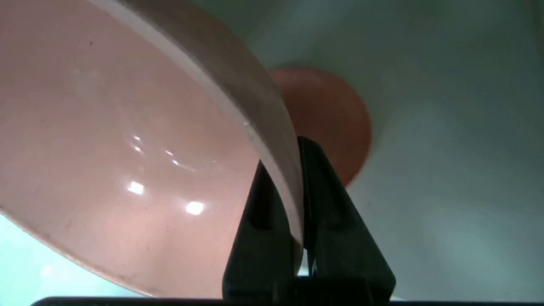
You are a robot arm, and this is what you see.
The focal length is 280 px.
pixel <41, 19> z-depth (mm) ... 114
d(pixel <138, 128>, pixel <133, 123>) (mm) ... 4
camera depth of pixel <134, 61> (mm) ... 131
